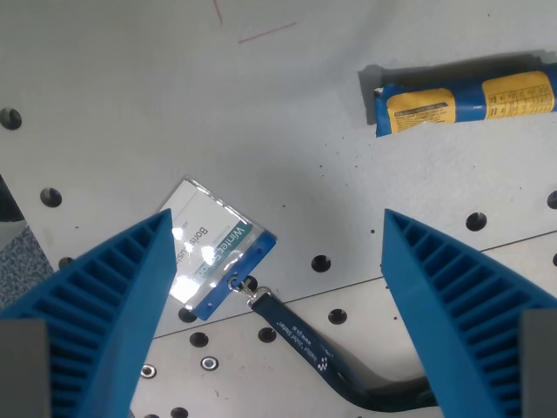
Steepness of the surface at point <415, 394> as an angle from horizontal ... 77°
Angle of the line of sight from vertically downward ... 23°
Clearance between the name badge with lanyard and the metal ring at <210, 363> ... 6.9 cm
